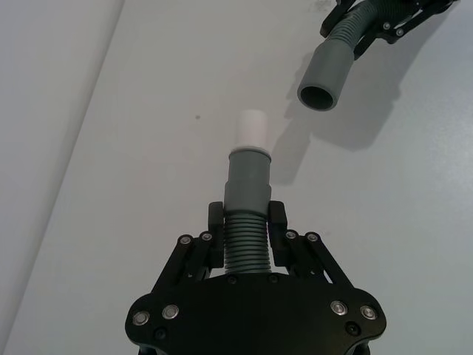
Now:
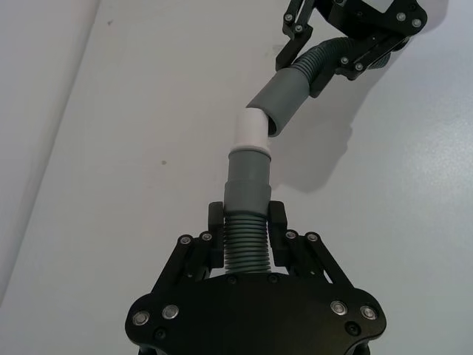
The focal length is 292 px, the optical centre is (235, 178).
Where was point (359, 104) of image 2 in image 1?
[402, 62]
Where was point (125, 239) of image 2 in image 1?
[159, 183]
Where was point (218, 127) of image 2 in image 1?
[254, 81]
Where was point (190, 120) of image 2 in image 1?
[226, 74]
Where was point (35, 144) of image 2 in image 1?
[76, 94]
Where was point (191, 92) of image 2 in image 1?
[228, 47]
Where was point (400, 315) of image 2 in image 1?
[430, 267]
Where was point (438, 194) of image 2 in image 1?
out of view
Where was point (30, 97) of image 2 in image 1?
[71, 50]
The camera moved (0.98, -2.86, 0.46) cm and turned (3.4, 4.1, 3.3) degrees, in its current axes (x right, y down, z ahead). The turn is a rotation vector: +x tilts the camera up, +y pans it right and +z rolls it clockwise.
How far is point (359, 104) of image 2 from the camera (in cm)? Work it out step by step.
Match in image 1: (402, 62)
Lens distortion: small
Without the rotation = (402, 62) rotated by (-3.4, -4.1, -3.3) degrees = (366, 77)
Shift in y = 77 - 104 = -27 px
Pixels from centre = 77 - 178 = -101 px
Depth = (focal length · move down - pixels from centre · move ahead) / shift = (292 · (-2.86) - (-101) · 0.46) / (-27) = (-835.12 - (-46.46)) / (-27) = -788.66 / (-27) = 29.2 cm
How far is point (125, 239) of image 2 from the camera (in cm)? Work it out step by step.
Match in image 1: (159, 183)
Lens distortion: small
Without the rotation = (159, 183) rotated by (-3.4, -4.1, -3.3) degrees = (137, 206)
Shift in y = 206 - 239 = -33 px
Pixels from centre = 206 - 178 = 28 px
Depth = (focal length · move down - pixels from centre · move ahead) / shift = (292 · (-2.86) - 28 · 0.46) / (-33) = (-835.12 - 12.88) / (-33) = -848 / (-33) = 25.7 cm
